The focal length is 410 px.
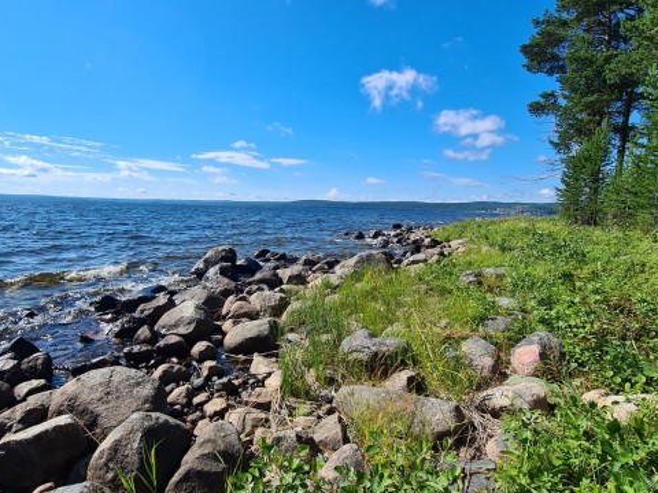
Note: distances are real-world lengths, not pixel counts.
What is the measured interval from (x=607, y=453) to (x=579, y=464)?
170 mm

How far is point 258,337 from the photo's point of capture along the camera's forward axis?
7.14 meters

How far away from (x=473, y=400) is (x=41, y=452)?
426 cm

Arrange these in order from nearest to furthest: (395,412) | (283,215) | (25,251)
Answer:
1. (395,412)
2. (25,251)
3. (283,215)

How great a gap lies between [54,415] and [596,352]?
6015 millimetres

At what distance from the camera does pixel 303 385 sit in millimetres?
4963

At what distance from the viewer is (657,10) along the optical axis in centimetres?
1447

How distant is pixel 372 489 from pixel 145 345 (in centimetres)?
624

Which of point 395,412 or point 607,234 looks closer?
point 395,412

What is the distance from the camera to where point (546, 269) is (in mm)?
8835

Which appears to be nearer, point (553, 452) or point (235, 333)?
point (553, 452)

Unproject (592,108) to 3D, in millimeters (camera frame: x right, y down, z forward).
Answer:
(12925, -6811, 21560)

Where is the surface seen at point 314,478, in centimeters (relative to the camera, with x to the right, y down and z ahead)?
(-10, 142, 250)

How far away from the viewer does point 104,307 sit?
10285 mm

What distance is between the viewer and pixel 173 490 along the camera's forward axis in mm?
3294

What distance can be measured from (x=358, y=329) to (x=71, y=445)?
4146 millimetres

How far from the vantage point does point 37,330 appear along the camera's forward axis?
860 cm

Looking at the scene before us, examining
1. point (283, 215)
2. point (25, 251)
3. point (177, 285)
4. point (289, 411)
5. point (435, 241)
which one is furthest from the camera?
point (283, 215)

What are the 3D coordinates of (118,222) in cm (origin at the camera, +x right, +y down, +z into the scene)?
(-2218, -251, 4110)

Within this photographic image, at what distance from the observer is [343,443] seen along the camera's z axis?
3.77m

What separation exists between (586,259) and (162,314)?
983 cm

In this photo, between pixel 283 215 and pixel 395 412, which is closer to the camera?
pixel 395 412

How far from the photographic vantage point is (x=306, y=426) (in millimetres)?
4221
